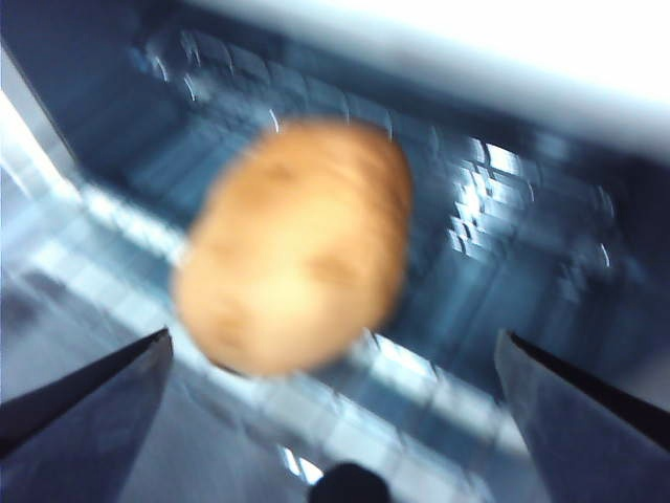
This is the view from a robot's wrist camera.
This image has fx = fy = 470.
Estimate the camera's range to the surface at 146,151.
That's 0.287 meters.
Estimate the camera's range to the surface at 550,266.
That's 0.249 meters.
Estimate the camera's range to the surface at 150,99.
That's 0.278 meters.
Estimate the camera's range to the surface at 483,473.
That's 0.103 meters.
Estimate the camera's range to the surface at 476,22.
That's 0.131 meters.
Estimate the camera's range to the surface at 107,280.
That's 0.261 meters.
